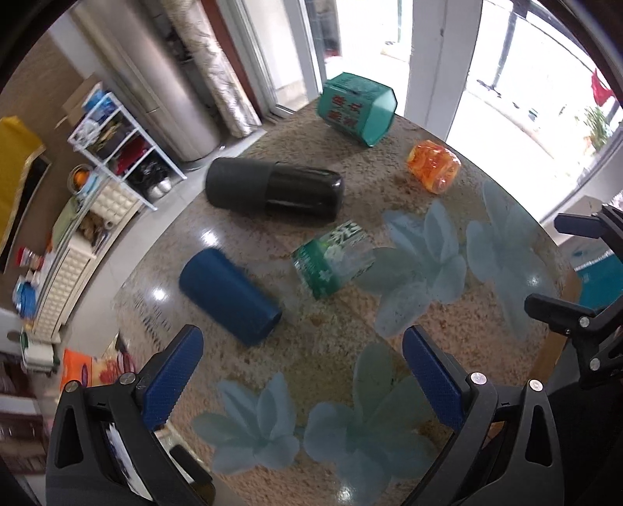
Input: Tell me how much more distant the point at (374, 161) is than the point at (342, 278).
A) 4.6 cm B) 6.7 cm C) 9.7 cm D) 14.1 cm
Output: C
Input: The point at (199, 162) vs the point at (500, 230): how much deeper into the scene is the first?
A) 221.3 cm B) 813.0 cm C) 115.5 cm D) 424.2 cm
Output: C
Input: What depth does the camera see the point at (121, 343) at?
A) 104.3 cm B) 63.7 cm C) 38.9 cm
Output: B
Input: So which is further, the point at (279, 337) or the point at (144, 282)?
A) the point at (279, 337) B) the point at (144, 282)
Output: B
